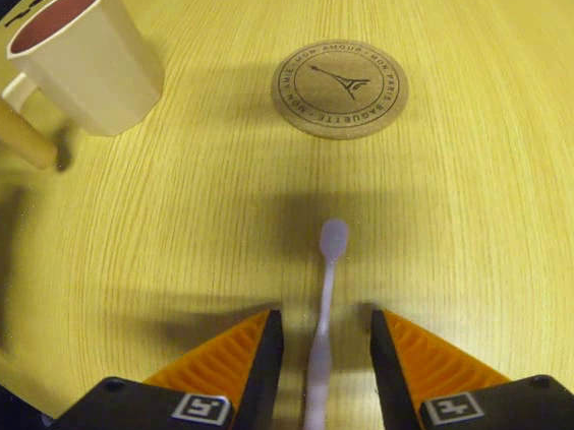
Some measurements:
| the toothbrush @ (321, 341) camera distance (cm) | 15 |
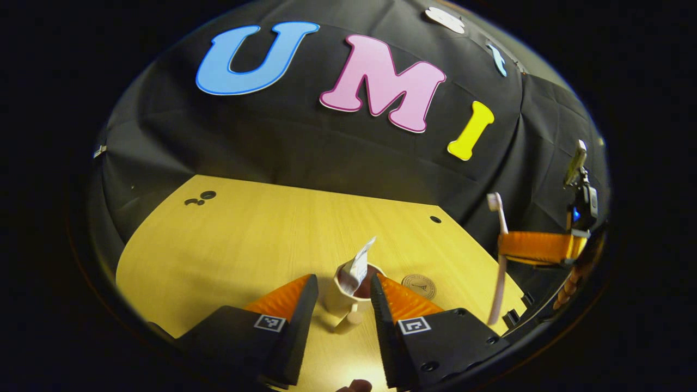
| the round brown coaster @ (419, 285) camera distance (cm) | 33 |
